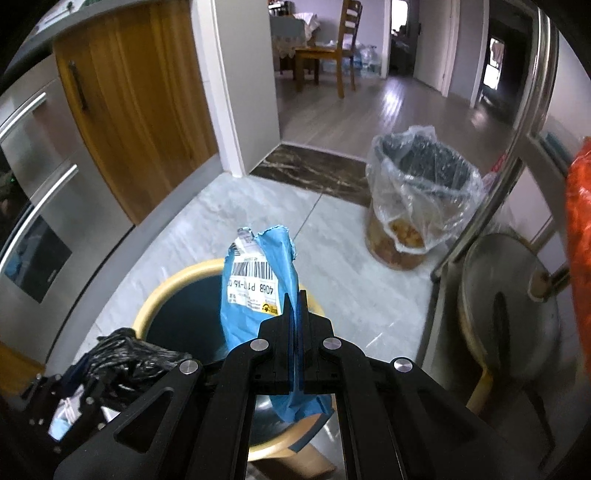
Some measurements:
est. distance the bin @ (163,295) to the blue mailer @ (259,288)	0.189 m
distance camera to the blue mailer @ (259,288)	0.162 m
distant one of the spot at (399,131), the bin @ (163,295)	the spot at (399,131)
